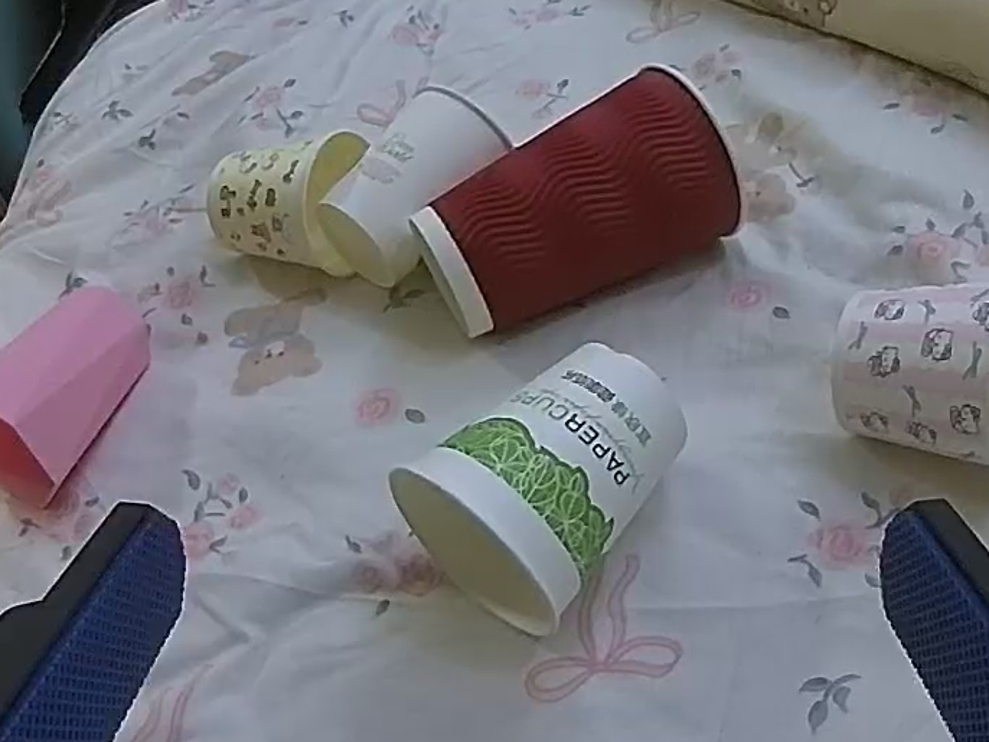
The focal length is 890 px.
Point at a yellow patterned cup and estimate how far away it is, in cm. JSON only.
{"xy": [270, 199], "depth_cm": 40.3}
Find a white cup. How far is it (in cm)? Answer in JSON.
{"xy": [410, 203], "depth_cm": 39.3}
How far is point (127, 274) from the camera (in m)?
0.45
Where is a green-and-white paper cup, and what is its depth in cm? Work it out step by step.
Position in the image: (547, 480)
Edge pixels: (502, 403), (604, 558)
Size in pixels = sqrt((604 - 502)**2 + (558 - 403)**2) = 186 px
Actual size ~ 5.8 cm
Distance = focal length * actual size / size in pixels = 890 * 5.8 / 186 = 27.8 cm
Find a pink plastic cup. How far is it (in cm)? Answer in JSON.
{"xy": [51, 394], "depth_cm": 33.8}
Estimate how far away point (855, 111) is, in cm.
43.6
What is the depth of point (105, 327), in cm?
37.8
